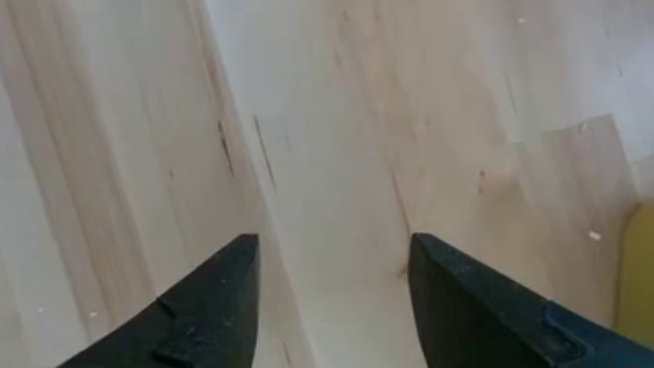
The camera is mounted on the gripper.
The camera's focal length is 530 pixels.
The picture puts point [327, 219] at a depth of 18.5cm.
The actual distance between point [25, 192] and point [350, 264] is close to 11.2cm.
The distance between the lens and point [97, 53] is 17.4cm.
